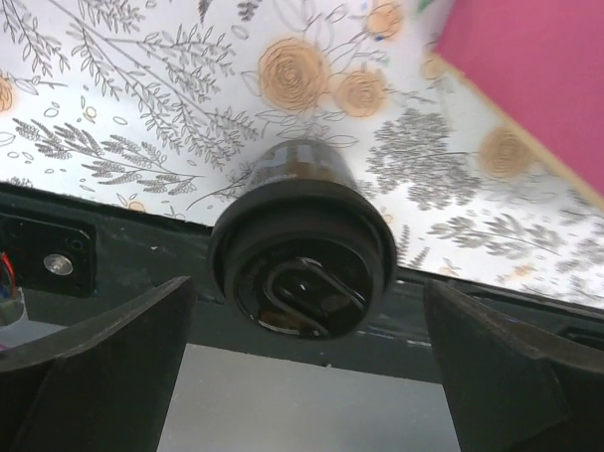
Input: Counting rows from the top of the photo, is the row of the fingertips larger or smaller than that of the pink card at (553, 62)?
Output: larger
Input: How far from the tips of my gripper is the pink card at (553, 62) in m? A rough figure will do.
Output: 0.11
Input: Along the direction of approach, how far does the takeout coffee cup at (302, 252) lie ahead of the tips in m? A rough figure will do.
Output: 0.02
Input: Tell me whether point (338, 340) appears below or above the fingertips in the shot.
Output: below
